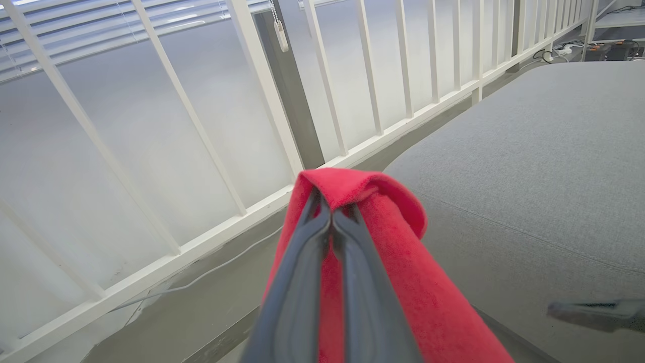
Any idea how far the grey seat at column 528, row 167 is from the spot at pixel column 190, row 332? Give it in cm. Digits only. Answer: 88.2
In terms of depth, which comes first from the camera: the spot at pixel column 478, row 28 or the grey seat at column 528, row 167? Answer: grey seat at column 528, row 167
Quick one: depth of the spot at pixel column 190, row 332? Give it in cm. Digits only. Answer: 64.1
